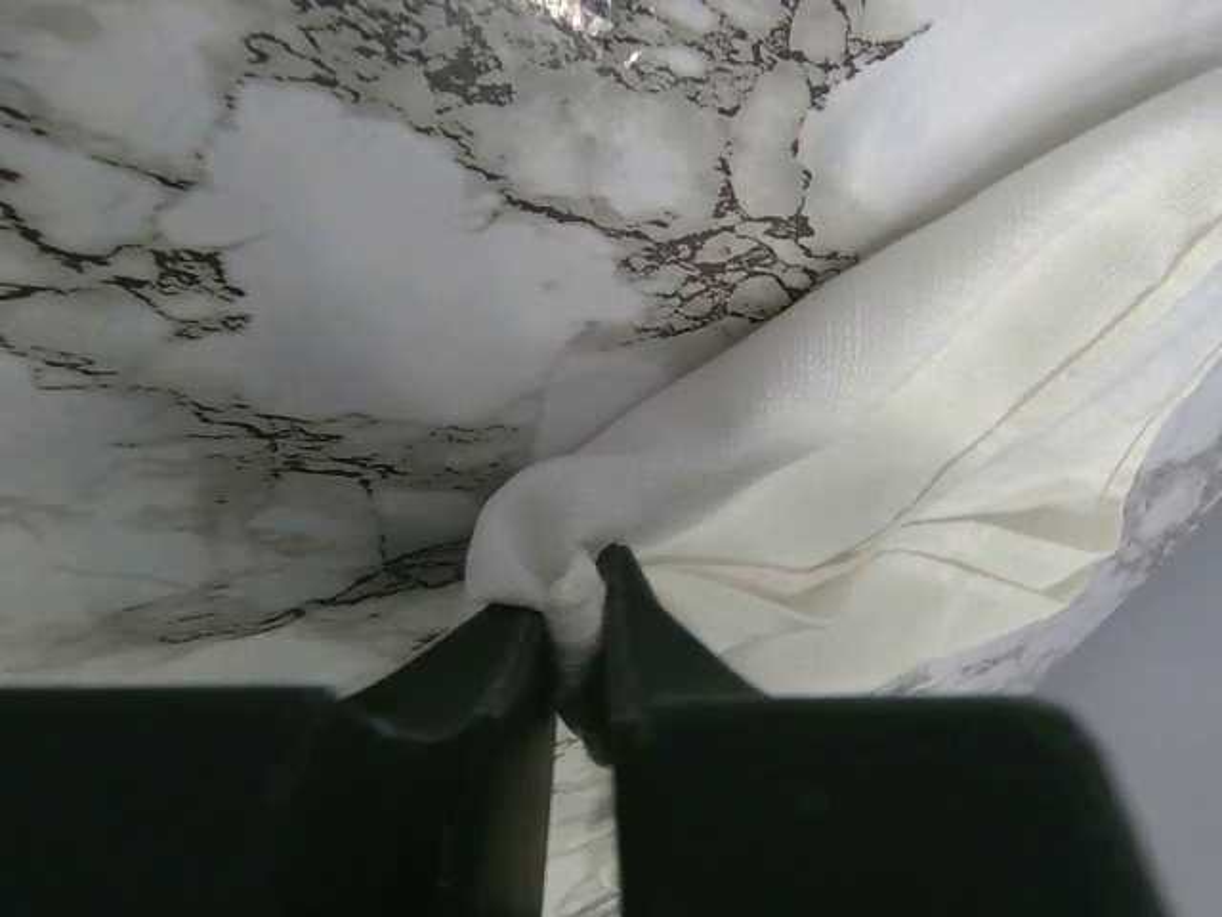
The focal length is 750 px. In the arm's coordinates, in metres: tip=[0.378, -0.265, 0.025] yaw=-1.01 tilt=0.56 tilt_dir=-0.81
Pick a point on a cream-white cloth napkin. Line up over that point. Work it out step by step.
Cream-white cloth napkin: pixel (888, 482)
Spot straight below the gripper: (571, 545)
Error right in the picture ≈ 0.095 m
Error up in the picture ≈ -0.028 m (as if seen from straight overhead; perspective puts the point's pixel above the landing spot)
Picture right, in the arm's axes = (cos(yaw), sin(yaw)) = (cos(-1.01), sin(-1.01)) = (0.532, -0.847)
Picture up, in the arm's axes = (-sin(yaw), cos(yaw)) = (0.847, 0.532)
Move = error right * picture right + error up * picture up = 0.095 * (0.532, -0.847) + (-0.028) * (0.847, 0.532) = (0.027, -0.095) m
Target = tip + move = (0.378, -0.265) + (0.027, -0.095) = (0.405, -0.360) m
Distance to move = sqrt(0.027^2 + (-0.095)^2) = 0.099 m
Lined up to begin with (within 0.02 m)? 0.099 >= 0.02, so no
